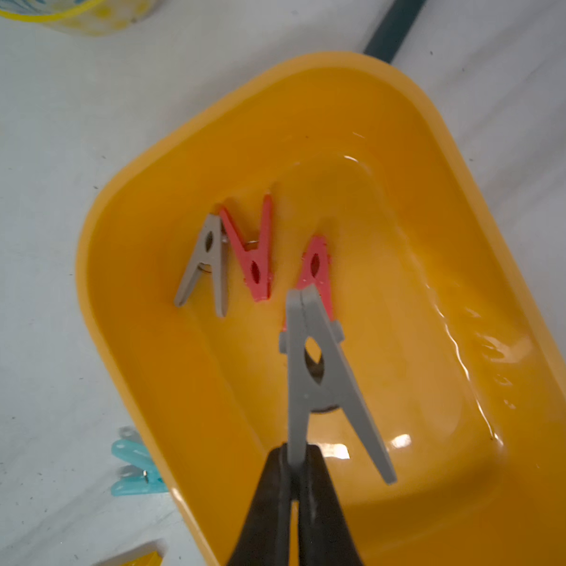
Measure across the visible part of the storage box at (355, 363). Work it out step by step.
Actual span: about 23.4 cm
Edge pixels: (143, 465), (524, 283)
Span in the image = sqrt((524 - 143)^2 + (465 - 283)^2) = 422 px
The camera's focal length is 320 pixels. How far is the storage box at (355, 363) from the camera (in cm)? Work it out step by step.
Distance from the camera = focal length * actual span / span in the image = 320 * 23.4 / 422 = 17.7 cm
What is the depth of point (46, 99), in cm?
20.4
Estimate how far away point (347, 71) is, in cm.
12.5
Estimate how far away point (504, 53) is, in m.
0.175
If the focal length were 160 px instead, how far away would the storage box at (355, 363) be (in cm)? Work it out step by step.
Distance from the camera = focal length * actual span / span in the image = 160 * 23.4 / 422 = 8.9 cm
